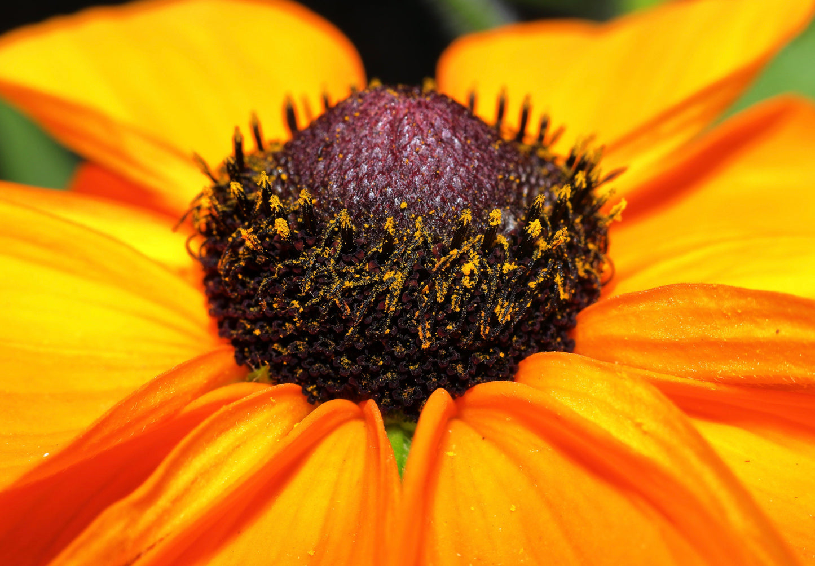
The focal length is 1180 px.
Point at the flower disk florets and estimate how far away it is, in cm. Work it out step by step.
Location: (401, 249)
Edges: (202, 262), (603, 233)
Size in the image = √((603 - 202)² + (262 - 233)²) = 402 px
Real size ≈ 1.9 cm
Distance from the camera = focal length · real size / size in the image = 1180 · 1.9 / 402 = 5.6 cm
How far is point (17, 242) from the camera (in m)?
0.057
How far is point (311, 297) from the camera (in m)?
0.054
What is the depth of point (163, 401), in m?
0.050
